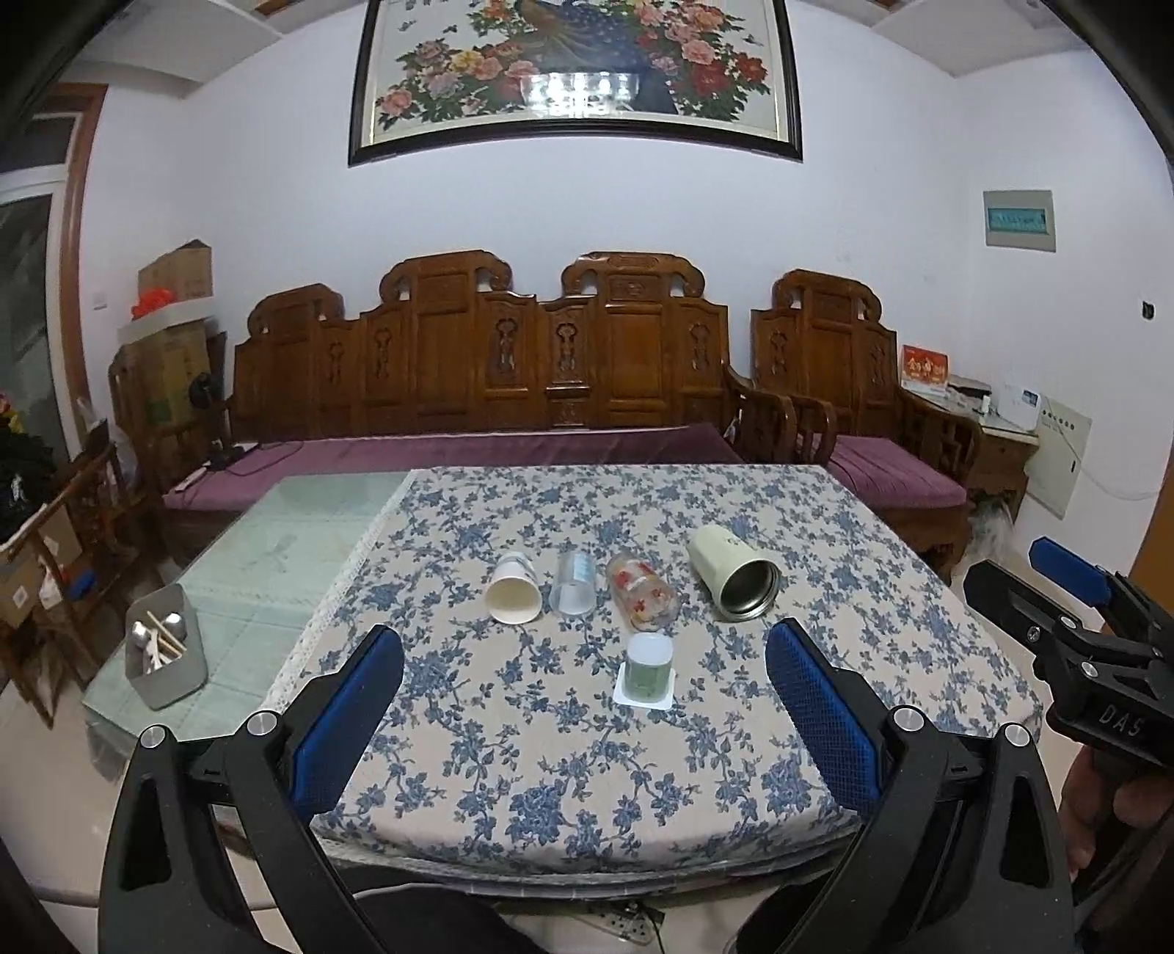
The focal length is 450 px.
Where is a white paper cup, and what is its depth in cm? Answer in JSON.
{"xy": [511, 594], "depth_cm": 53.8}
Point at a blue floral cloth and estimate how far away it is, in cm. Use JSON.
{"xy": [503, 766], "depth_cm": 36.4}
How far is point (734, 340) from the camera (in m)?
1.600
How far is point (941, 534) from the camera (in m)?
1.159
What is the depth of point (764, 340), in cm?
155.5
